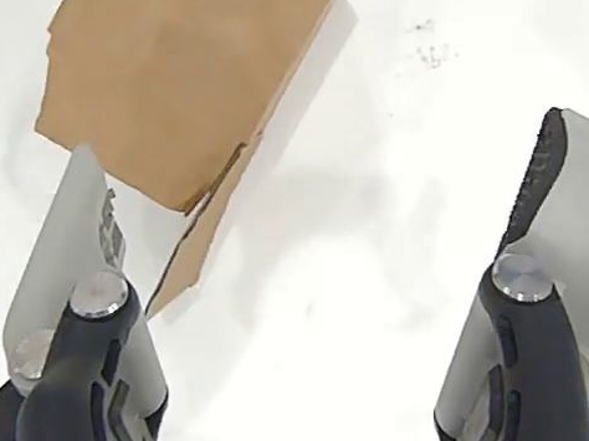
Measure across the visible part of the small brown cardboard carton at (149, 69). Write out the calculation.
Real span ~ 8.3 cm
Endpoints: (52, 22), (265, 126)
Span in the image = sqrt((265 - 52)**2 + (126 - 22)**2) = 237 px
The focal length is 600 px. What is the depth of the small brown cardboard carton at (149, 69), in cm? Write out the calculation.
Depth = focal length * real span / span in the image = 600 * 8.3 / 237 = 21.0 cm
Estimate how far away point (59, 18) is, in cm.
21.0
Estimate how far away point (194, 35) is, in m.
0.208
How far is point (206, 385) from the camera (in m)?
0.304
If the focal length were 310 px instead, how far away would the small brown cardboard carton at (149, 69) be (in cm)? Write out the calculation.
Depth = focal length * real span / span in the image = 310 * 8.3 / 237 = 10.9 cm
